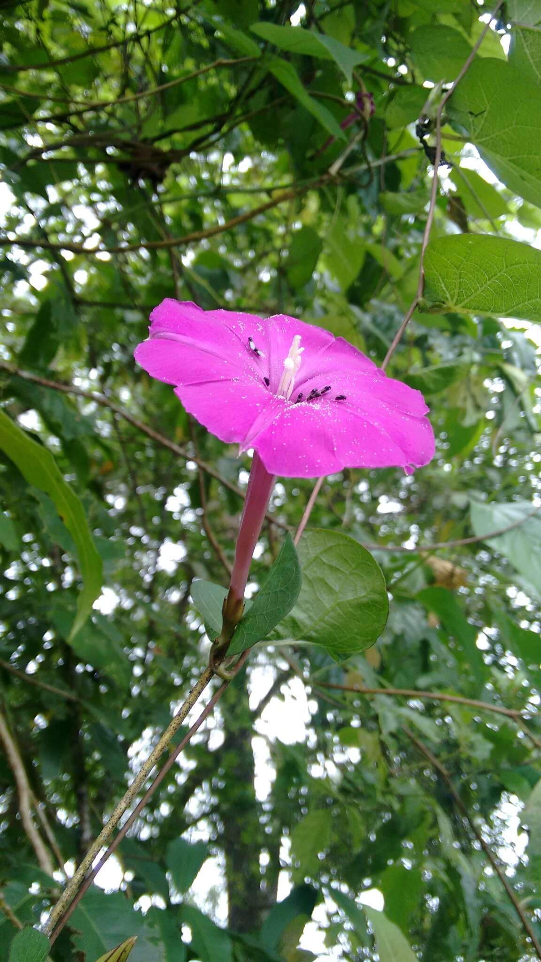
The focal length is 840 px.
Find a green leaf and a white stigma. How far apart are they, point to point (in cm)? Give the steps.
Green leaf: pixel (337, 595), depth ≈ 21.2 cm
White stigma: pixel (291, 368), depth ≈ 22.8 cm
Difference in the image plane ≈ 6.1 cm
Depth difference = 22.8 - 21.2 = 1.6 cm
Total distance = √(difference in the image plane² + depth difference²) = √(6.1² + 1.6²) = 6.3 cm
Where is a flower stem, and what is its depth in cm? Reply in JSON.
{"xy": [126, 802], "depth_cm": 18.0}
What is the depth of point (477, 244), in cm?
23.0
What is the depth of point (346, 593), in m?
0.213
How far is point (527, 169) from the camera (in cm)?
29.1
